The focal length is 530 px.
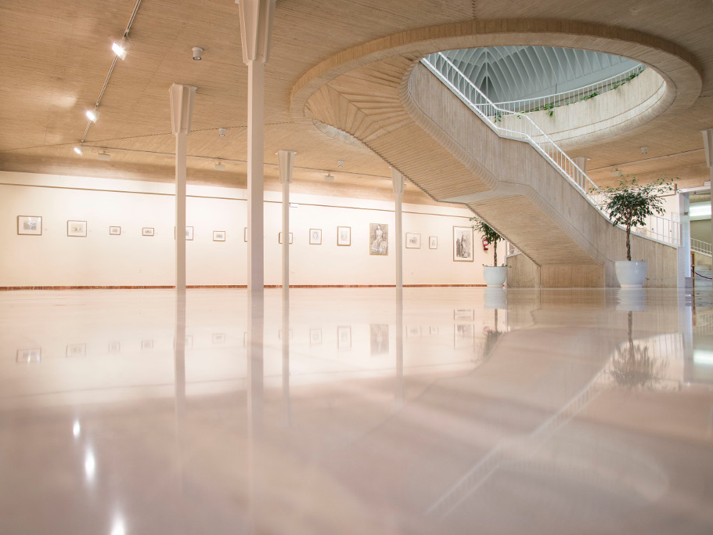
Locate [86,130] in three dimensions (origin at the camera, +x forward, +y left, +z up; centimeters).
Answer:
(1667, 855, 434)

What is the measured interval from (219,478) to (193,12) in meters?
10.5

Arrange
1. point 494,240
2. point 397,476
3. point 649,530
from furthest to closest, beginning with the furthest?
point 494,240, point 397,476, point 649,530

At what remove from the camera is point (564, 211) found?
1499 centimetres

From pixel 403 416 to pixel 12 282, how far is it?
22.7 metres

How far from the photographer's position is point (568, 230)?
1504 centimetres

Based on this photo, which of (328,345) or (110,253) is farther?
(110,253)

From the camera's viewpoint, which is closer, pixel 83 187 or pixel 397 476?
pixel 397 476

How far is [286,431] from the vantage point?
1.91ft

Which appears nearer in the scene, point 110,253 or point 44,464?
point 44,464

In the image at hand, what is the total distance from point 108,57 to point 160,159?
31.6 ft

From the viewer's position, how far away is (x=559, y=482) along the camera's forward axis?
415mm

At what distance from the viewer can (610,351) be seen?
1317 millimetres

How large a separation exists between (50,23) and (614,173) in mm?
21235

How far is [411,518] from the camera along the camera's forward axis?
0.37 metres

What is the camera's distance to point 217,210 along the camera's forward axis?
74.7 ft

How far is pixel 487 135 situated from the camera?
13.0m

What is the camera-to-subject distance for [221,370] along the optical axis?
1.08 meters

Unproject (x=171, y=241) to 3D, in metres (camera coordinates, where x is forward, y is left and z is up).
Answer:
(21.85, 7.67, 1.07)

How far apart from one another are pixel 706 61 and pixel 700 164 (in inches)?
446

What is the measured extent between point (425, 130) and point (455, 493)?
465 inches

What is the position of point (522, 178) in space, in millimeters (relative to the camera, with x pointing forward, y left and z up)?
(13675, -4311, 2319)

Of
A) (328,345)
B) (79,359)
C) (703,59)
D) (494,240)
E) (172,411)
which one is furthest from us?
(494,240)
